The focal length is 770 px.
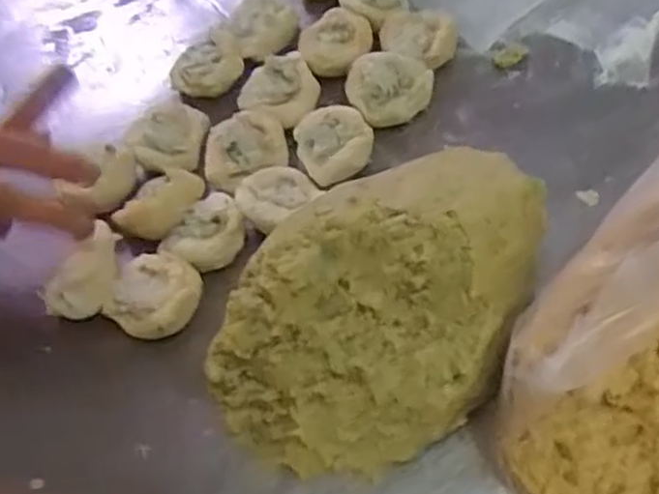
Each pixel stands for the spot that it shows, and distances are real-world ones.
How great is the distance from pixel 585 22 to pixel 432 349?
0.964 ft

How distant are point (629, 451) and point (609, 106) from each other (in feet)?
0.802

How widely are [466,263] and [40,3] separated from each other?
17.71 inches

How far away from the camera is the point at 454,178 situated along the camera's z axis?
1.279 feet

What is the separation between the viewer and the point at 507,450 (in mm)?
362

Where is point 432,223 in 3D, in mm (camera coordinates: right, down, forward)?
(50, -11, 371)

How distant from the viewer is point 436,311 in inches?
14.84

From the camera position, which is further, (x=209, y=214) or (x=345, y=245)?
(x=209, y=214)

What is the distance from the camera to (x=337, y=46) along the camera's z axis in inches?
20.54

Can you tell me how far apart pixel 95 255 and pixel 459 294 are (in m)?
0.206

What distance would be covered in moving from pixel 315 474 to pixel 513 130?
26.2cm

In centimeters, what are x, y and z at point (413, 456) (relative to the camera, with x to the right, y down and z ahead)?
(4.4, 10.8, 39.6)

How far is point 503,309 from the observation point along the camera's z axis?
372 millimetres

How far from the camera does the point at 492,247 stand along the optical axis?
37.0 cm

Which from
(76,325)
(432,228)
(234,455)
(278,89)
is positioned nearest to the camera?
(432,228)

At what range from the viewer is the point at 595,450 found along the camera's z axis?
34.9 centimetres

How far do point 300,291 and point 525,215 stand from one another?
0.387ft

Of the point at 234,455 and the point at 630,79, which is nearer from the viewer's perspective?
the point at 234,455

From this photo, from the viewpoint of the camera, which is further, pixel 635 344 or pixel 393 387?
pixel 393 387

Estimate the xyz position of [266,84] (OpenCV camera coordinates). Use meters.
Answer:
(-0.042, -0.110, 0.516)

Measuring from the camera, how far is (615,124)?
19.61 inches

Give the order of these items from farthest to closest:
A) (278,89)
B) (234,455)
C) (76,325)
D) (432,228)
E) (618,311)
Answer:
(278,89)
(76,325)
(234,455)
(432,228)
(618,311)

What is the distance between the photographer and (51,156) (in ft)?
1.372
